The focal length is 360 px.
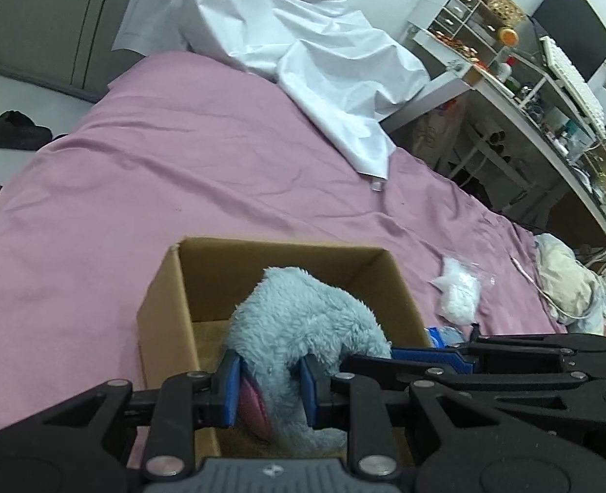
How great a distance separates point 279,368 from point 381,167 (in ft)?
1.484

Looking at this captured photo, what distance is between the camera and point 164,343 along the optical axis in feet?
0.577

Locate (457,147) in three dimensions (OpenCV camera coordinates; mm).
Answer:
(503, -326, 1081)

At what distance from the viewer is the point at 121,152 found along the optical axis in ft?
1.056

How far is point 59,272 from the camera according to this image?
22.4cm

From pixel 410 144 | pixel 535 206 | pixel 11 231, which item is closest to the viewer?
pixel 11 231

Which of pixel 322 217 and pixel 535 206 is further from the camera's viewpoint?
pixel 535 206

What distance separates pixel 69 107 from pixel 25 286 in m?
1.142

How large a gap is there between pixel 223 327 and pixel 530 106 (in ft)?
3.576

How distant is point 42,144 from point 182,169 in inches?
32.81

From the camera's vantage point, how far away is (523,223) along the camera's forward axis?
4.668 ft

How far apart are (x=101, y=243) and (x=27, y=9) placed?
129.6 cm

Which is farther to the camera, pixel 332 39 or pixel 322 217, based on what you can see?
pixel 332 39

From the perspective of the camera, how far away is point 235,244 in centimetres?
20.7

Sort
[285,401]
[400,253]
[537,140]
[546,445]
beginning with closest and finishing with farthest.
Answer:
1. [546,445]
2. [285,401]
3. [400,253]
4. [537,140]

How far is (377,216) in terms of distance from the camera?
0.469m

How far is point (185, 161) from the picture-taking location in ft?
1.207

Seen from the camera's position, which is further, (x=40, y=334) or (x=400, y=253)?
(x=400, y=253)

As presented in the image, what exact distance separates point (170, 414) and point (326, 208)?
0.375 meters

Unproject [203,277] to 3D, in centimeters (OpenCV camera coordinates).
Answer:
(-6.1, 1.9, 21.8)

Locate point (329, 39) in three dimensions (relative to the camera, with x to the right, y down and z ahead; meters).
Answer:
(0.067, -0.456, 0.708)

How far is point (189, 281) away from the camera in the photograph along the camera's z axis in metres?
0.217

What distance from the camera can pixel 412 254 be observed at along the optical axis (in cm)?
46.8
